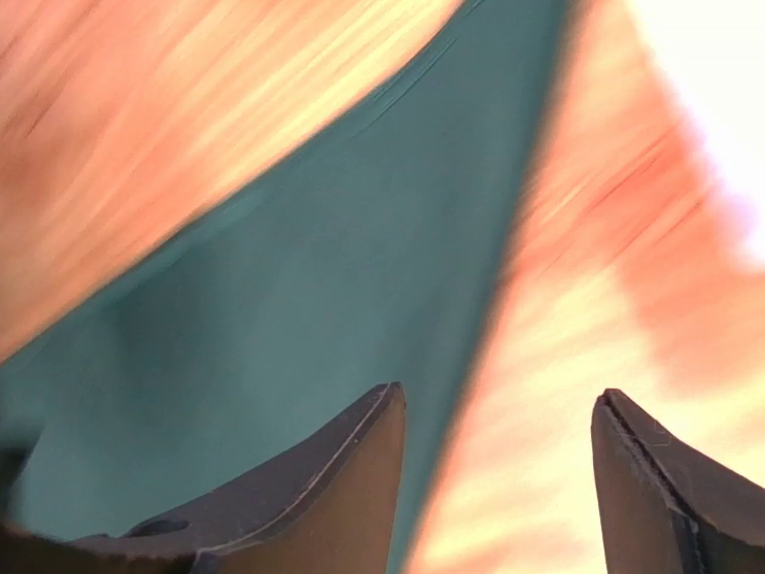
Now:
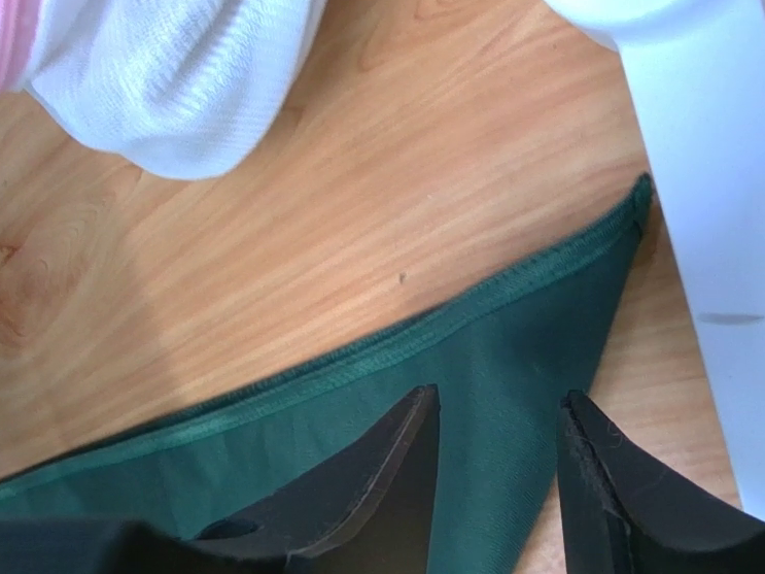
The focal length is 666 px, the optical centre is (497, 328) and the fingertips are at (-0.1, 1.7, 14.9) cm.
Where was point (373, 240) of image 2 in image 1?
[371, 14]
